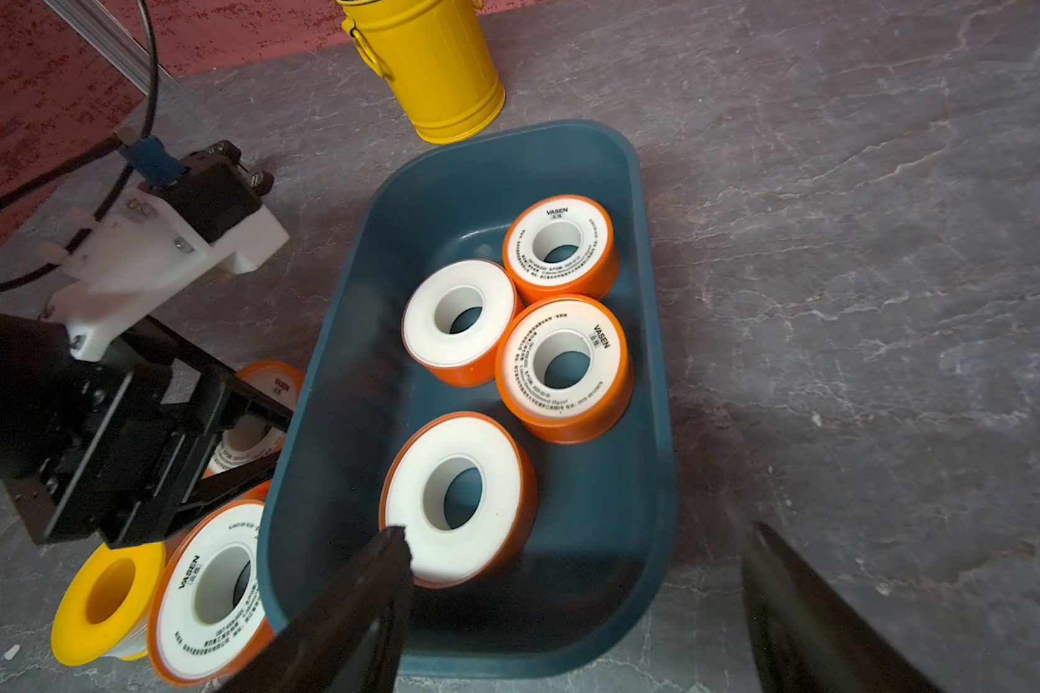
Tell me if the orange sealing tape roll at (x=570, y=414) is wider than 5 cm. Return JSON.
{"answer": true}

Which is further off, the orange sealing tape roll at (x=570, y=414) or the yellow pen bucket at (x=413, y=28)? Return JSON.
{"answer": "yellow pen bucket"}

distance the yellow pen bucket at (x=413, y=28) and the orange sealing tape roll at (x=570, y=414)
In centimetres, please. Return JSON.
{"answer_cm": 28.4}

